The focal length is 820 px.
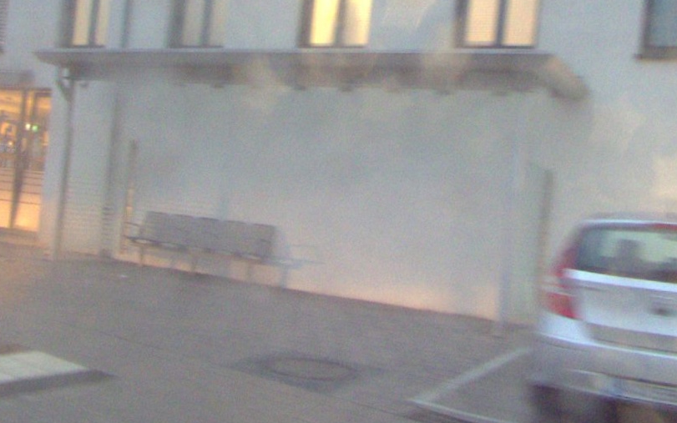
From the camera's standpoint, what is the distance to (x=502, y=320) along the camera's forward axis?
10676 millimetres

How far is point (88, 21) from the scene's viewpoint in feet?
48.6

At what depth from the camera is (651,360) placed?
507 centimetres

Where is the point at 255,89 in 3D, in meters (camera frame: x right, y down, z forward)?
(-1.26, -1.79, 12.70)

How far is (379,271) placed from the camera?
11524mm

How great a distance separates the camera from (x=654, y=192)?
387 inches

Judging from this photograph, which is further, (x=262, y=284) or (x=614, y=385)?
(x=262, y=284)

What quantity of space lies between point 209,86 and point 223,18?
1038mm

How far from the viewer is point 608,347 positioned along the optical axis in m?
5.24

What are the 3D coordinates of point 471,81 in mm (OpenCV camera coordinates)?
(1526, -1438, 9445)

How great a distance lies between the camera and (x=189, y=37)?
535 inches

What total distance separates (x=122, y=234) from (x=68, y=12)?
14.1 ft

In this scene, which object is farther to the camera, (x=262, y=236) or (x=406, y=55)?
(x=262, y=236)

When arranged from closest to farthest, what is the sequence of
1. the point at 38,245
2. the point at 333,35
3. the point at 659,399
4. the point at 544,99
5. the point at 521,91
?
the point at 659,399 → the point at 521,91 → the point at 544,99 → the point at 333,35 → the point at 38,245

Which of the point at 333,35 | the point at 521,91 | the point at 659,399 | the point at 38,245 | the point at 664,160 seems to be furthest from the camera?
the point at 38,245

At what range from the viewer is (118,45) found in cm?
1411

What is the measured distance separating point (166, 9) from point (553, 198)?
7.08 metres

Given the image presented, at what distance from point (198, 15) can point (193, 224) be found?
131 inches

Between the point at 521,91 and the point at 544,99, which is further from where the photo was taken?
the point at 544,99

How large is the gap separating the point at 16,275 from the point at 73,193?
4411mm

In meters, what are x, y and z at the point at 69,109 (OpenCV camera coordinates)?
(-3.99, -1.45, 12.36)

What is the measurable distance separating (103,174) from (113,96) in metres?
1.29

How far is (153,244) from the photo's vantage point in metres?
13.4
